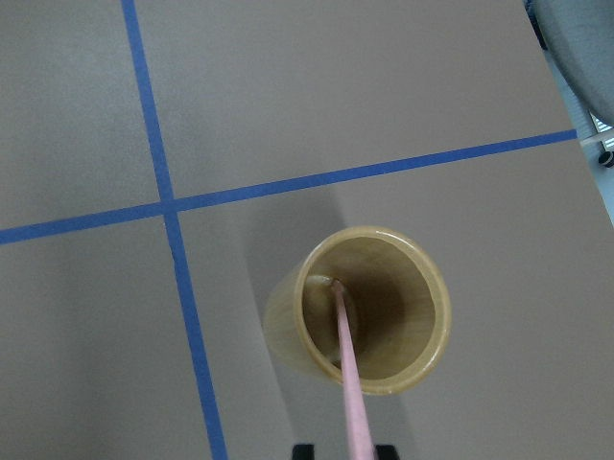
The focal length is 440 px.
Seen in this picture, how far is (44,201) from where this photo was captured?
315mm

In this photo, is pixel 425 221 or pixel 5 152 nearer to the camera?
pixel 5 152

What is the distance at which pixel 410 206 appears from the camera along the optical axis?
0.378m

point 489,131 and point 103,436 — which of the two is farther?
point 489,131

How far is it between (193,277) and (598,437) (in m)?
0.353

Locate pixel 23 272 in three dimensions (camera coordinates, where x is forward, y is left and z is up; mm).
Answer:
(301, 194, -30)

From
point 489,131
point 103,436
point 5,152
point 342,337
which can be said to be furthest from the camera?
point 489,131

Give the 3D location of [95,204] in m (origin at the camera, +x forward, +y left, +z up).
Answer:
(0.323, 0.155, 0.017)

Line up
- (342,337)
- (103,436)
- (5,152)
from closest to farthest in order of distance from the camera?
1. (342,337)
2. (103,436)
3. (5,152)

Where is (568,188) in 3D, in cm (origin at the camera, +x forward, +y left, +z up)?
(41.9, -24.6, 3.8)

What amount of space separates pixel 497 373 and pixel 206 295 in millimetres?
239

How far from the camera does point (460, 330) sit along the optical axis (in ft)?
1.180

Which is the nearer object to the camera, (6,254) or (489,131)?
(6,254)

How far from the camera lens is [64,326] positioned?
29.9 centimetres

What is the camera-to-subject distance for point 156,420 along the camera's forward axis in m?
0.297

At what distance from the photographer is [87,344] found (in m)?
0.299

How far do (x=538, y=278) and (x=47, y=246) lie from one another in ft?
1.287

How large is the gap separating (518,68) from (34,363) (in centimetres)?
48.6

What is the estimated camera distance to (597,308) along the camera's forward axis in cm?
39.3

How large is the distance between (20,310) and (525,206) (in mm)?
411

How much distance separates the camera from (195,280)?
1.066ft

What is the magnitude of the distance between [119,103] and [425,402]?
330 mm

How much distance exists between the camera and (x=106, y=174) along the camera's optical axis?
329 mm
